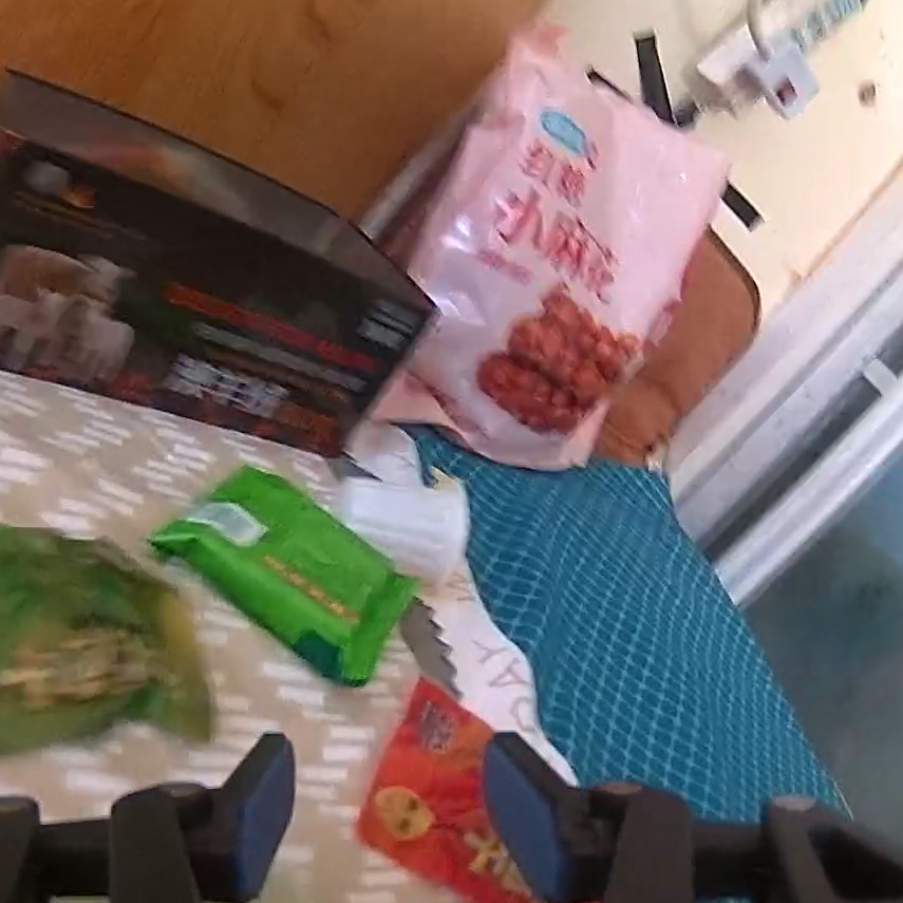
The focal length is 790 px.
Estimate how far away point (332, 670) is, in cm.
24.1
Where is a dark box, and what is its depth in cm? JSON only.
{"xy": [119, 259], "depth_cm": 24.7}
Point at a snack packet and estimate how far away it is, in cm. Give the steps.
Location: (261, 541)
Edges: (204, 501), (386, 638)
Size in pixels = √((386 − 204)² + (638 − 501)²) = 228 px
Physical size ≈ 7.5 cm
Depth = focal length × physical size / size in pixels = 790 × 7.5 / 228 = 26.0 cm
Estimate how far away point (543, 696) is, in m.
0.316
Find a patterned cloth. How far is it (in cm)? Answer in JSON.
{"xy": [654, 679], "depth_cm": 38.7}
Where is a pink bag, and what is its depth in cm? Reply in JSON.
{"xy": [566, 221], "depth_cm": 38.5}
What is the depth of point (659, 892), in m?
0.074
